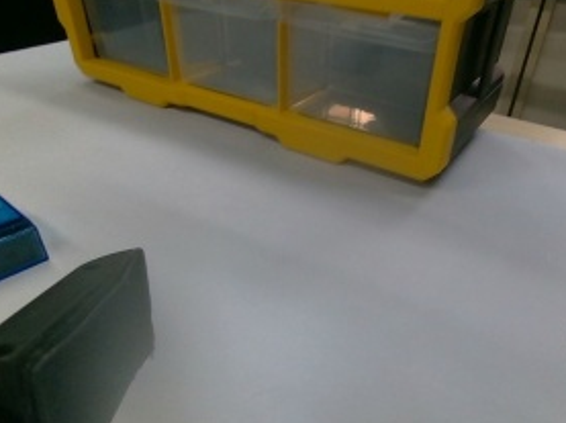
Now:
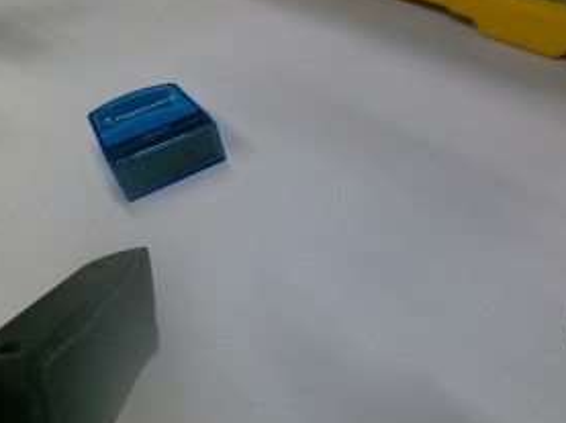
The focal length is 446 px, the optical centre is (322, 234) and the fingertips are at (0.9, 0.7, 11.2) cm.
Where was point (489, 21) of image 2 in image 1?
[288, 137]
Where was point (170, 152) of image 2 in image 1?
out of view
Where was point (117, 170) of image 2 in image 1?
out of view
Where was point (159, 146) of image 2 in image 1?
out of view
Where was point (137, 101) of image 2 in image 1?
out of view
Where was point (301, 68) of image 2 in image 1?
[127, 177]
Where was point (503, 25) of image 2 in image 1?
[298, 140]
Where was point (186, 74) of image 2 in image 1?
[11, 185]
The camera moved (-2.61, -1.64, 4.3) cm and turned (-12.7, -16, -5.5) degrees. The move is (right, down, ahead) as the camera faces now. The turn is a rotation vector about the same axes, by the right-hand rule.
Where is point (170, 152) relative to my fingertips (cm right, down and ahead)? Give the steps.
In image 1: out of view, so can't triangulate
Estimated depth ~ 20.0 cm
Right of the camera = (x - centre x) * depth / focal length = (170 - 322) * 20.0 / 446 = -6.8 cm
Down from the camera = (y - centre y) * depth / focal length = (152 - 234) * 20.0 / 446 = -3.7 cm
From the fingertips = (right, down, depth) - fingertips = (-6.8, -3.7, 20.0) - (0.9, 0.7, 11.2) = (-7.7, -4.4, 8.8) cm
Would closing now pinch that exact spot? no
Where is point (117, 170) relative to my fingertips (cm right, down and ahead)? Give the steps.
In image 1: out of view, so can't triangulate
Estimated depth ~ 19.2 cm
Right of the camera = (x - centre x) * depth / focal length = (117 - 322) * 19.2 / 446 = -8.8 cm
Down from the camera = (y - centre y) * depth / focal length = (170 - 234) * 19.2 / 446 = -2.8 cm
From the fingertips = (right, down, depth) - fingertips = (-8.8, -2.8, 19.2) - (0.9, 0.7, 11.2) = (-9.7, -3.5, 8.0) cm
Would closing now pinch that exact spot? no
